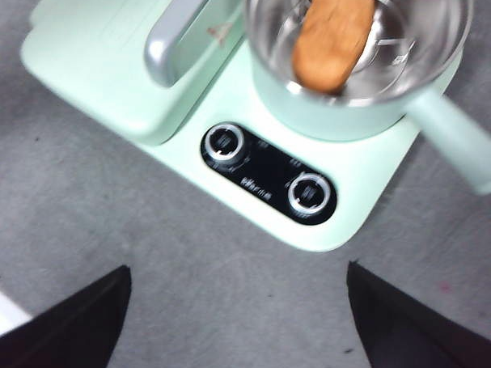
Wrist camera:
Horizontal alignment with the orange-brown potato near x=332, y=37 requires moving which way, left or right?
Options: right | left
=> right
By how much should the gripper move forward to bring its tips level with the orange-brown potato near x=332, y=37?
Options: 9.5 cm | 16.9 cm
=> 16.9 cm
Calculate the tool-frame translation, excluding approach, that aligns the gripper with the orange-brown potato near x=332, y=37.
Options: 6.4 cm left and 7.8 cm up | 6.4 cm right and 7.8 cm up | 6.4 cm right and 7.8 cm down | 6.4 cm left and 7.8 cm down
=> 6.4 cm right and 7.8 cm up
